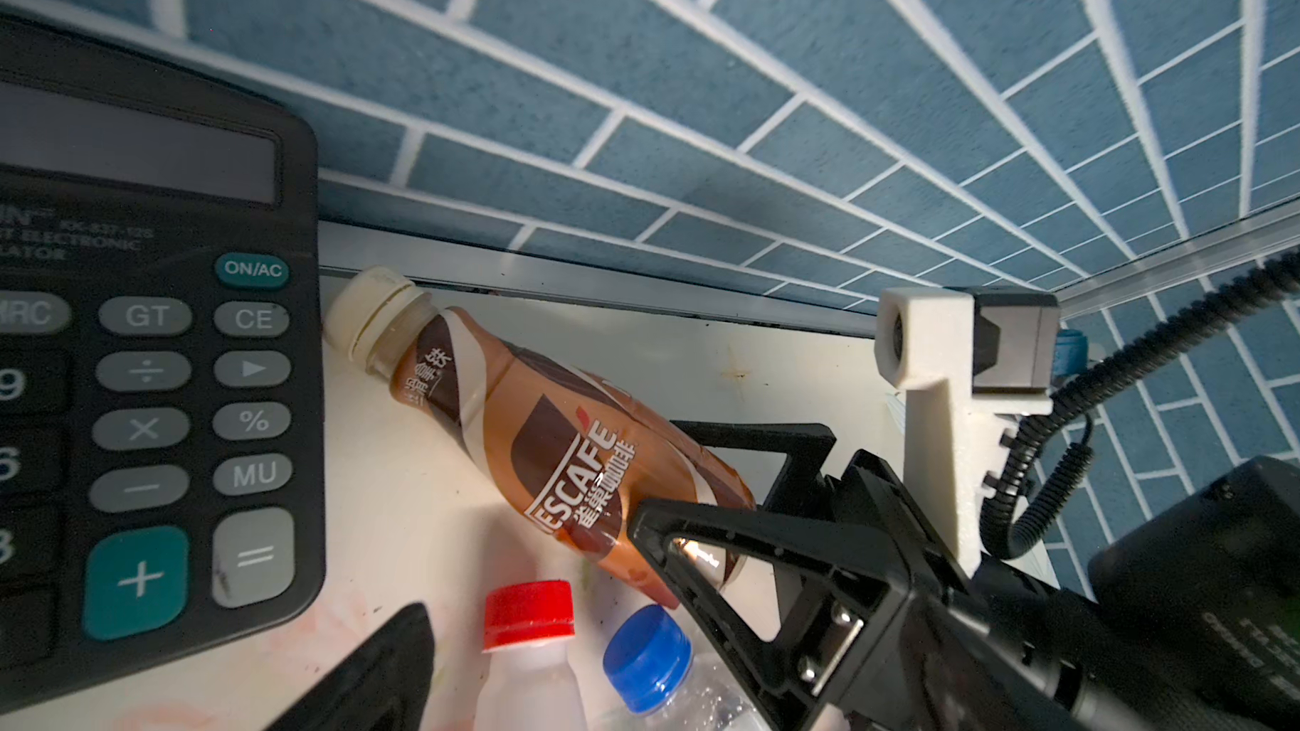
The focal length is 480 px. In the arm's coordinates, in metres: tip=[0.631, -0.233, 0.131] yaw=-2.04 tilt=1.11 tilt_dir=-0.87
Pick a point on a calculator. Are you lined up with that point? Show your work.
Calculator: at (148, 358)
Where the gripper would land if lowered straight down: (485, 625)
Offset right in the image ≈ -0.103 m
Offset up in the image ≈ 0.059 m
Image right, in the arm's axes = (cos(yaw), sin(yaw)) = (cos(-2.04), sin(-2.04)) = (-0.452, -0.892)
Image up, in the arm's axes = (-sin(yaw), cos(yaw)) = (0.892, -0.452)
Move = offset right * image right + offset up * image up = -0.103 * (-0.452, -0.892) + 0.059 * (0.892, -0.452) = (0.099, 0.065) m
New position = tip + move = (0.631, -0.233) + (0.099, 0.065) = (0.730, -0.168) m
Distance to move = sqrt(0.099^2 + 0.065^2) = 0.118 m
Lined up (within 0.02 m)? 0.118 >= 0.02, so no
